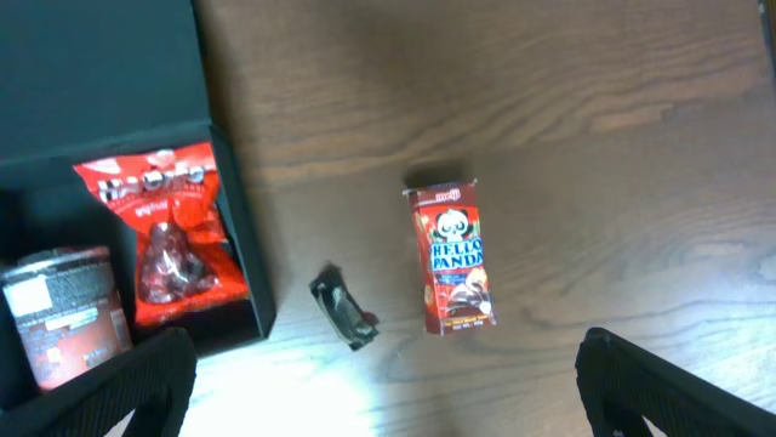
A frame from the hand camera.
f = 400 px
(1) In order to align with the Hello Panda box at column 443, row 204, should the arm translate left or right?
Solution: Right
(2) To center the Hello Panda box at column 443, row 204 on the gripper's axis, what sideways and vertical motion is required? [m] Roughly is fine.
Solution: Right by 0.05 m / down by 0.07 m
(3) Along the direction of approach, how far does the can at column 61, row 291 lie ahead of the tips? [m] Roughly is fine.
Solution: Approx. 0.18 m
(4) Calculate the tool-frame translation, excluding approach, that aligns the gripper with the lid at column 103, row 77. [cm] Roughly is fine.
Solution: Left by 23 cm / up by 4 cm
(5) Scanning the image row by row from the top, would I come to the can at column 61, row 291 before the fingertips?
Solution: Yes
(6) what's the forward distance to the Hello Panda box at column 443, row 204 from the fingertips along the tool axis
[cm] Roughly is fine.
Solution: Approx. 27 cm
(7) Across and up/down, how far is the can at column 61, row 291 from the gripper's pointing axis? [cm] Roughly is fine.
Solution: Left by 26 cm / down by 11 cm
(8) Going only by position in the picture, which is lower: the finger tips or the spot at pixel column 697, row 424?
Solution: The spot at pixel column 697, row 424
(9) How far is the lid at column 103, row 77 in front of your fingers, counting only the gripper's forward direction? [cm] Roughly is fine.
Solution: Approx. 26 cm
